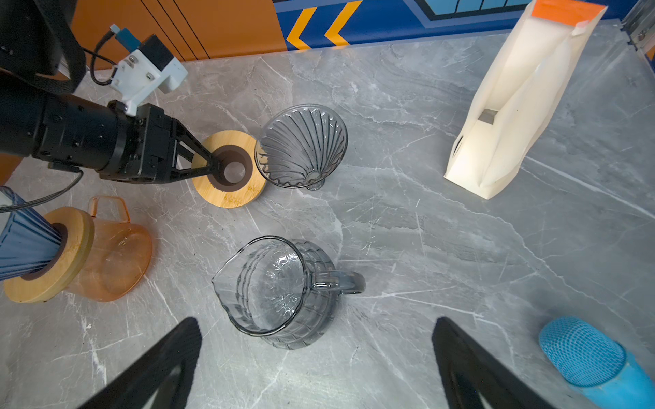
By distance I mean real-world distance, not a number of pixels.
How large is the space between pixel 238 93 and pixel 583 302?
555 millimetres

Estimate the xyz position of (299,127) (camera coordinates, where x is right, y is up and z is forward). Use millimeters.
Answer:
(-26, 86, 299)

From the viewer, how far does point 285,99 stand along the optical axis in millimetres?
419

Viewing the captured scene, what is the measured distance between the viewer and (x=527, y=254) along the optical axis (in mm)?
247

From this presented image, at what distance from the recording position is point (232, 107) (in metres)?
0.439

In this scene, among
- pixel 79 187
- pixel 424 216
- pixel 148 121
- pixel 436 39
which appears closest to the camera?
pixel 148 121

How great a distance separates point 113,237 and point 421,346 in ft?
1.423

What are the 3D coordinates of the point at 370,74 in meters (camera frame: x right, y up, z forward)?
(0.089, 0.200, 0.399)

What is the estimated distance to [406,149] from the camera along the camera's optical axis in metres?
0.327

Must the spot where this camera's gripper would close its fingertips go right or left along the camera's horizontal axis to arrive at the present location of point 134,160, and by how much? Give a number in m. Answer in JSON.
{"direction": "left", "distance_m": 0.174}

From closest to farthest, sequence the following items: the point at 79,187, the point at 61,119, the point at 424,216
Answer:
the point at 61,119 → the point at 424,216 → the point at 79,187

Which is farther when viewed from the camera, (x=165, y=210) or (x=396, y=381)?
(x=165, y=210)

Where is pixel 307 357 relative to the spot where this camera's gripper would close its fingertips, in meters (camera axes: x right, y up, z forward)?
(-0.012, -0.113, 0.156)

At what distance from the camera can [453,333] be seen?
8.4 centimetres

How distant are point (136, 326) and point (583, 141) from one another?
0.610 metres

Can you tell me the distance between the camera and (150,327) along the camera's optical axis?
300 mm

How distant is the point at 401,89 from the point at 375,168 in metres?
0.147

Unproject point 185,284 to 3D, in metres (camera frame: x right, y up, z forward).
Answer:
(-0.184, -0.111, 0.315)

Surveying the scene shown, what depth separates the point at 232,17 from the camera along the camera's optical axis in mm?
465

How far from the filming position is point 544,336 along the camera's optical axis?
20.3cm

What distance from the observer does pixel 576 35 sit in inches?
7.73

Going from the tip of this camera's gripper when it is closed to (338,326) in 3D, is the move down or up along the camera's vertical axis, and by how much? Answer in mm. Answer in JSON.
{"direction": "down", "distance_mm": 84}

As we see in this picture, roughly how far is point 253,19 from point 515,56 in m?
0.456

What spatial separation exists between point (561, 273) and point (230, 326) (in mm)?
366

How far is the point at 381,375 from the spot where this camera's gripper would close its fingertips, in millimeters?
191

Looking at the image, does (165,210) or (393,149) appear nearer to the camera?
(393,149)

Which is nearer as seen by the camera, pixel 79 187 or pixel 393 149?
pixel 393 149
